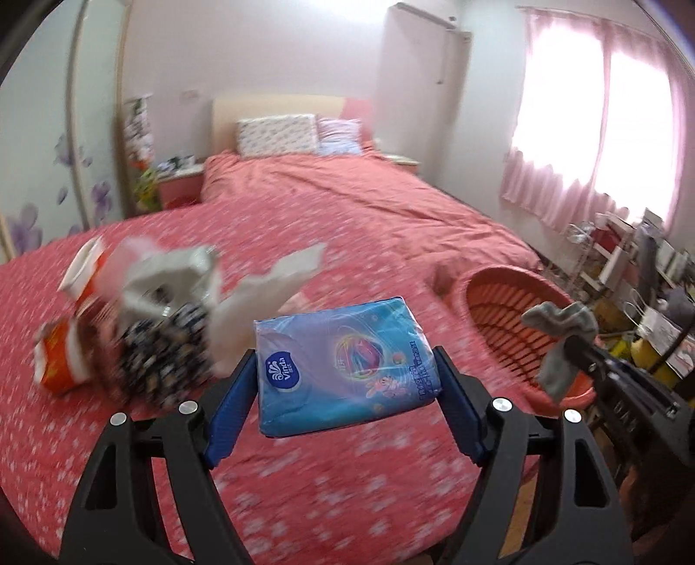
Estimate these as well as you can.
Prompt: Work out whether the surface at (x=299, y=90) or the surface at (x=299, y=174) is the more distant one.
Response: The surface at (x=299, y=90)

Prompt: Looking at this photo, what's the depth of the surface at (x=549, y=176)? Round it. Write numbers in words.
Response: One hundred seventy-three centimetres

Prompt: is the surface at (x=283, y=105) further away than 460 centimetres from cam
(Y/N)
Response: N

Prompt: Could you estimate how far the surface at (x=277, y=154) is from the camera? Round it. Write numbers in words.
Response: One hundred ninety centimetres

